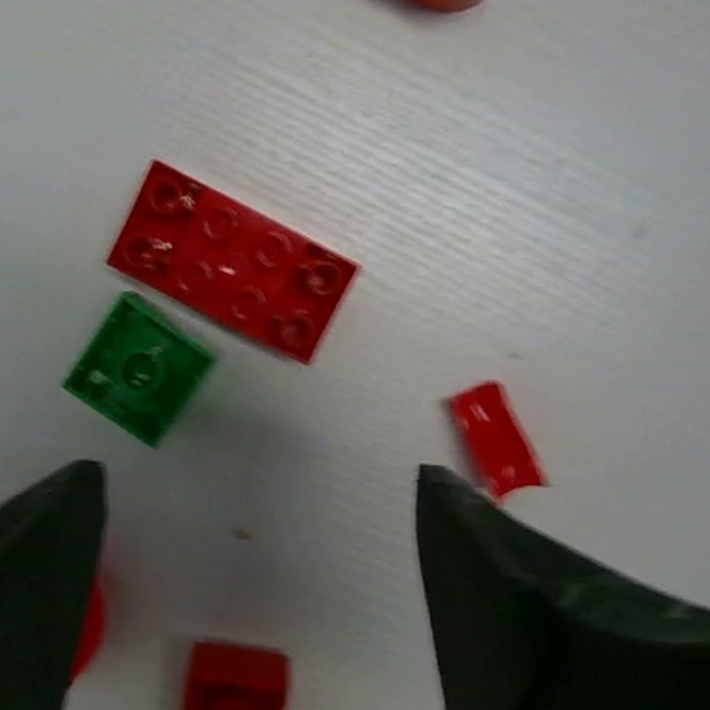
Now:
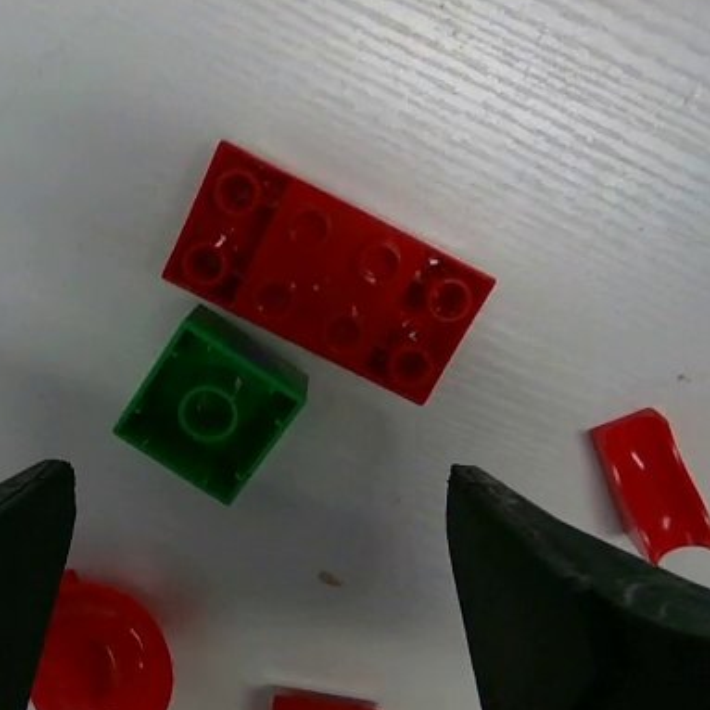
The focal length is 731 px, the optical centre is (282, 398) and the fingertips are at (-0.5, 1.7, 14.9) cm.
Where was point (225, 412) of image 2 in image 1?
[153, 370]
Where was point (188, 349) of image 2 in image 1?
[125, 318]
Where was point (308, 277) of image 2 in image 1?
[218, 261]
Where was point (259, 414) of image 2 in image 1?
[181, 371]
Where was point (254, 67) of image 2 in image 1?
[181, 114]
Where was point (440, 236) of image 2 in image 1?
[319, 235]
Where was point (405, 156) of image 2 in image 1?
[294, 182]
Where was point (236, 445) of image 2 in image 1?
[161, 397]
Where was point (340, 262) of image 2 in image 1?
[242, 250]
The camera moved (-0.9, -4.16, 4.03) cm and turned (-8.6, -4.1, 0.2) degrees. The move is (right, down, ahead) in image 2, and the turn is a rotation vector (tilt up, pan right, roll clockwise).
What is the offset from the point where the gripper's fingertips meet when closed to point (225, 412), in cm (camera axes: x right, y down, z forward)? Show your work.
Match in image 1: (153, 370)
Lens distortion: small
With the camera's turn undone = (153, 370) rotated by (8.6, 4.1, -0.2) degrees = (204, 260)
Parallax in y = 260 - 412 = -152 px
Pixels from centre = 260 - 398 = -138 px
Depth = (focal length * move down - pixels from centre * move ahead) / parallax = (731 * (-4.16) - (-138) * 4.03) / (-152) = (-3040.96 - (-556.14)) / (-152) = -2484.82 / (-152) = 16.3 cm
Right of the camera = (x - centre x) * depth / focal length = (225 - 282) * 16.3 / 731 = -1.3 cm
Down from the camera = (y - centre y) * depth / focal length = (412 - 398) * 16.3 / 731 = 0.3 cm
From the fingertips = (right, down, depth) - fingertips = (-1.3, 0.3, 16.3) - (-0.5, 1.7, 14.9) = (-0.8, -1.4, 1.4) cm
Between the fingers? no
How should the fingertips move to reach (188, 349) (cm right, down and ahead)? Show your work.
Match in image 1: (125, 318)
Lens distortion: small
With the camera's turn undone = (125, 318) rotated by (8.6, 4.1, -0.2) degrees = (175, 206)
Parallax in y = 206 - 349 = -143 px
Pixels from centre = 206 - 398 = -192 px
Depth = (focal length * move down - pixels from centre * move ahead) / parallax = (731 * (-4.16) - (-192) * 4.03) / (-143) = (-3040.96 - (-773.76)) / (-143) = -2267.2 / (-143) = 15.9 cm
Right of the camera = (x - centre x) * depth / focal length = (188 - 282) * 15.9 / 731 = -2.0 cm
Down from the camera = (y - centre y) * depth / focal length = (349 - 398) * 15.9 / 731 = -1.1 cm
From the fingertips = (right, down, depth) - fingertips = (-2.0, -1.1, 15.9) - (-0.5, 1.7, 14.9) = (-1.5, -2.8, 1.0) cm
Between the fingers? no
